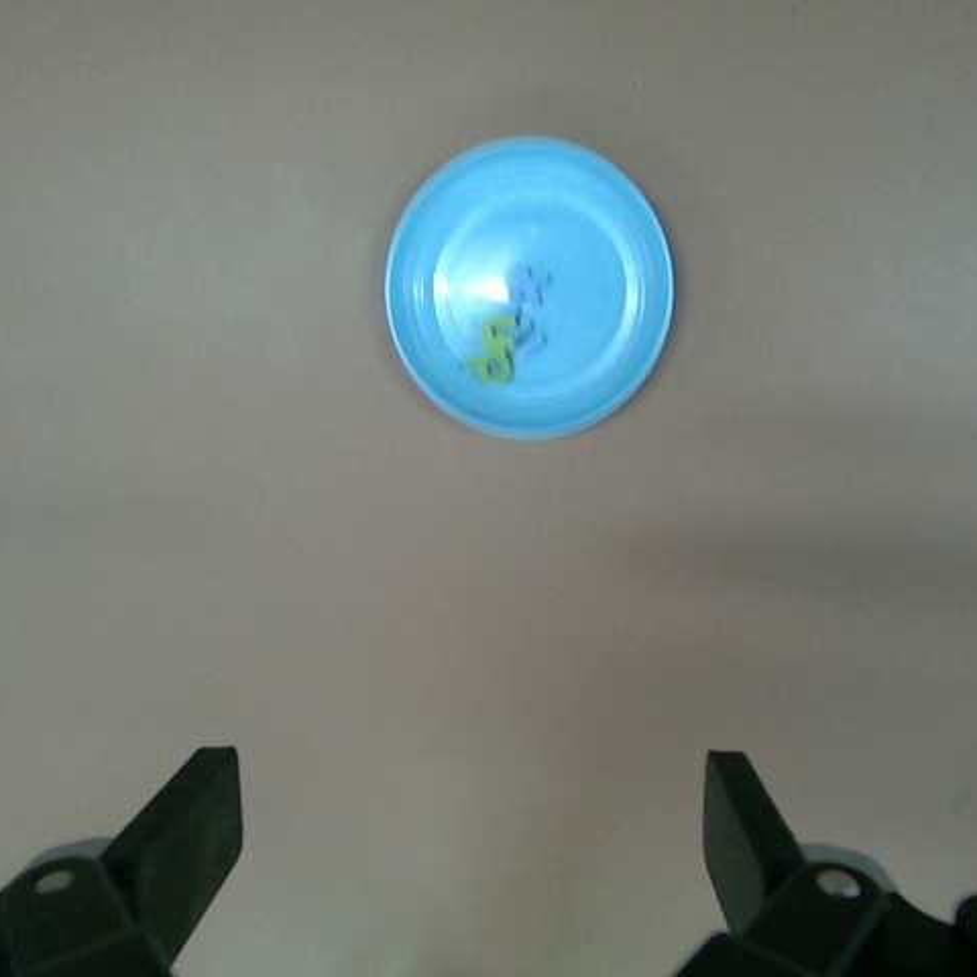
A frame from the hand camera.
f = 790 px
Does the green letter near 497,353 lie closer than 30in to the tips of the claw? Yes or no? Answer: Yes
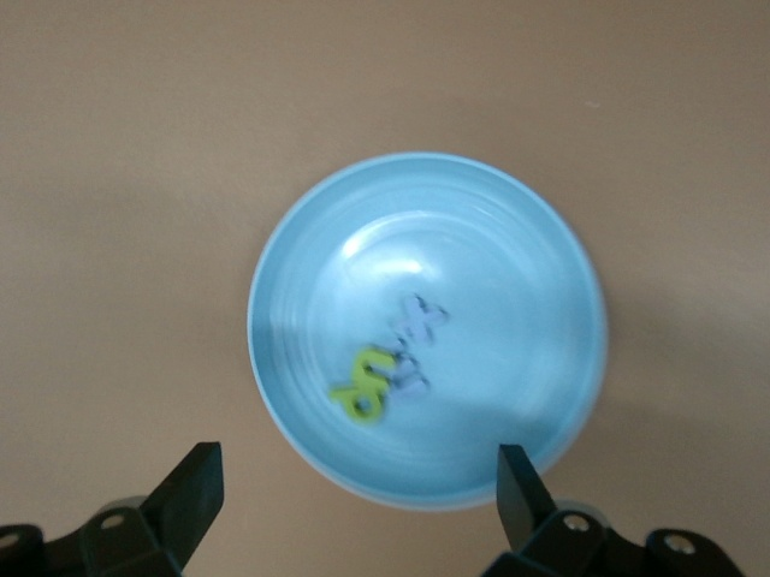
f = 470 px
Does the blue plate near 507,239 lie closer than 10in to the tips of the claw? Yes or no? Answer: Yes
